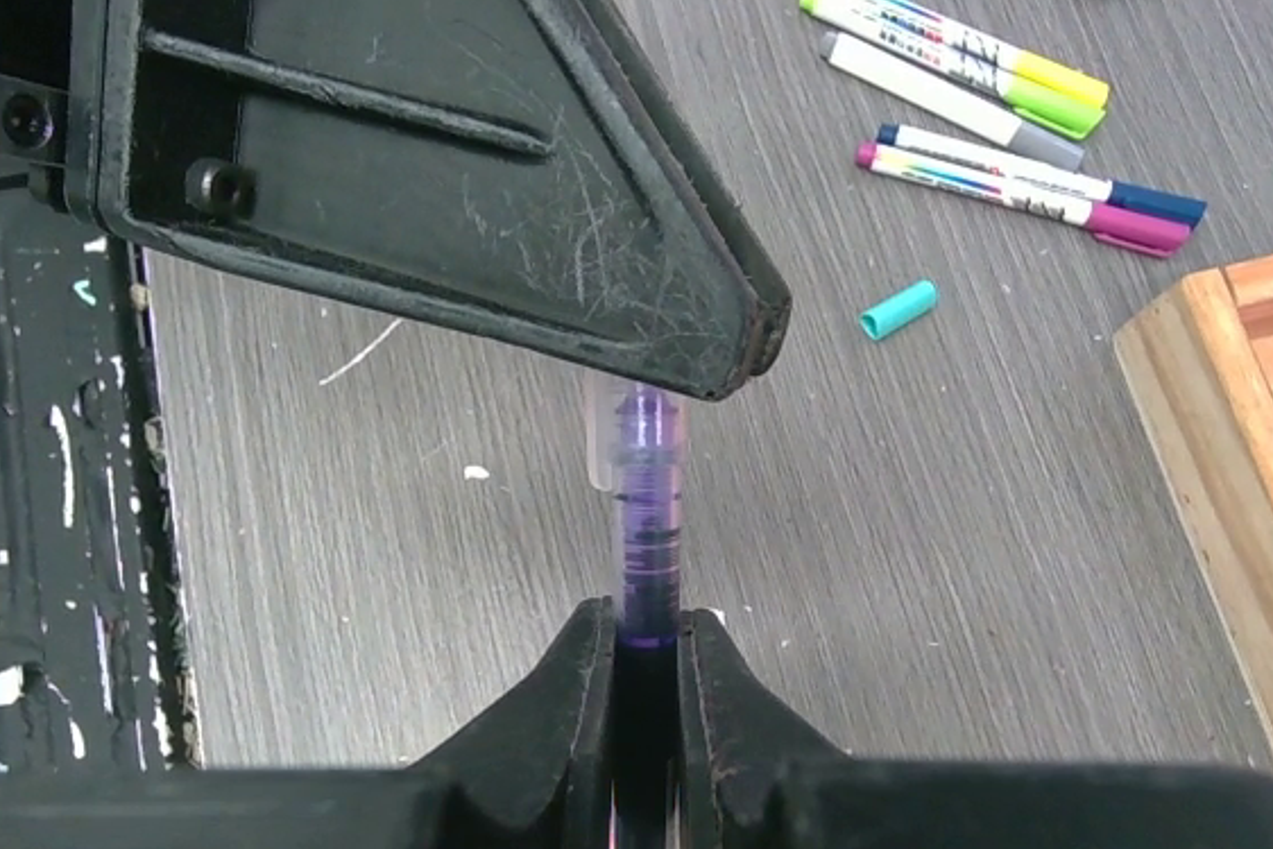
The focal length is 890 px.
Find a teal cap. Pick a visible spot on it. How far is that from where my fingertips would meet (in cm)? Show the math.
Where the fingertips would meet: pixel (647, 624), depth ≈ 14.9 cm
Teal cap: pixel (916, 302), depth ≈ 35.5 cm
Ahead = object depth - fingertip depth = 35.5 - 14.9 = 20.6 cm
Right of the fingertips ≈ 10.4 cm
Down from the fingertips ≈ -10.4 cm
Distance = √(ahead² + right² + down²) = √(20.6² + 10.4² + (-10.4)²) = 25.3 cm
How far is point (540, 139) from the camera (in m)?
0.11
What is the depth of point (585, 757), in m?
0.08
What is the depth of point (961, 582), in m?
0.34
